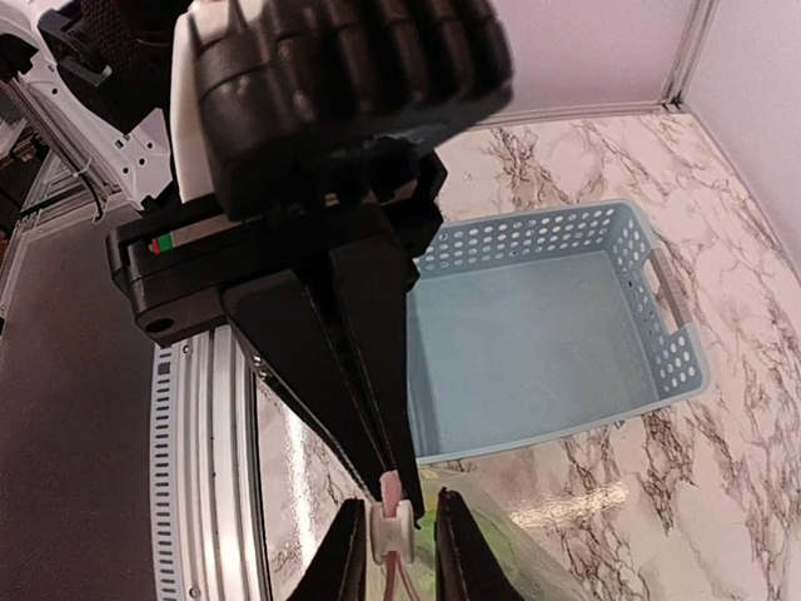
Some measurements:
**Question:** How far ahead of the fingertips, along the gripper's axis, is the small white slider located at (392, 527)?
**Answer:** 0.6 cm

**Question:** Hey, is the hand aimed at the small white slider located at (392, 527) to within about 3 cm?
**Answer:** yes

